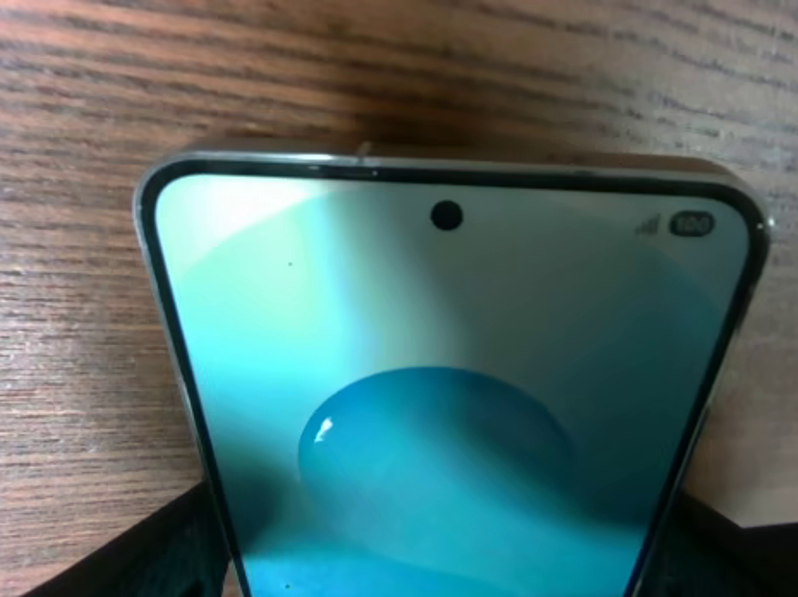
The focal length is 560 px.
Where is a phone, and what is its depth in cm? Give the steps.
Location: (455, 314)
Endpoints: (181, 379), (714, 379)
Size in the image = 714 - 181 = 533 px
Actual size ≈ 6.5 cm
Depth = focal length · actual size / size in the image = 560 · 6.5 / 533 = 6.8 cm
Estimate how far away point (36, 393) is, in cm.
7.8
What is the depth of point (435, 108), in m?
0.072
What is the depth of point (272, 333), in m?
0.064
